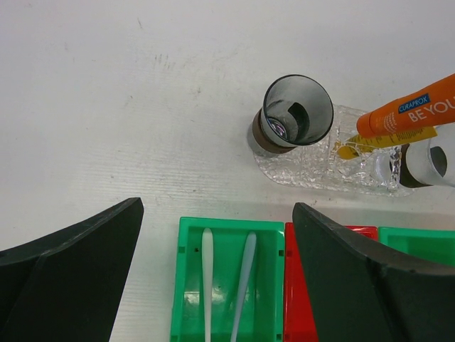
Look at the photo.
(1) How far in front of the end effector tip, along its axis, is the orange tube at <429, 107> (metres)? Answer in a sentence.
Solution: Only counting the approach direction, the orange tube at <429, 107> is forward of the fingertip plane by 0.116 metres.
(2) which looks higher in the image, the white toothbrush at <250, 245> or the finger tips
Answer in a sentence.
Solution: The finger tips are higher in the image.
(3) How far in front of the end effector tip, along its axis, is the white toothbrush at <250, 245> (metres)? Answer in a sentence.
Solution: Only counting the approach direction, the white toothbrush at <250, 245> is forward of the fingertip plane by 0.083 metres.
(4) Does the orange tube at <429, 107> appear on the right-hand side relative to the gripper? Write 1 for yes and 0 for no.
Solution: 1
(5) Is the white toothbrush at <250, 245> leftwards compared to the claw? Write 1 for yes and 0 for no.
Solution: 0
